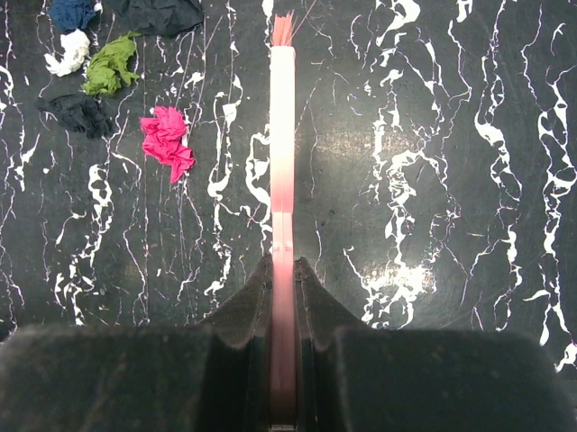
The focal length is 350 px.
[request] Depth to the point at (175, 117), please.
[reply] 33.1 centimetres
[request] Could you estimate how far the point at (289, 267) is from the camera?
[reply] 12.8 centimetres
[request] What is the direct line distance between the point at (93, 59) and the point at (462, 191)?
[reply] 38.1 centimetres
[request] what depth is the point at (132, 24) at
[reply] 34.5 centimetres
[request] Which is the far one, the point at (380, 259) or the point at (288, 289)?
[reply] the point at (380, 259)
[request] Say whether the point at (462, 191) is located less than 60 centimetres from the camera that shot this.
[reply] yes
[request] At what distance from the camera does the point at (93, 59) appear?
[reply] 34.7 centimetres
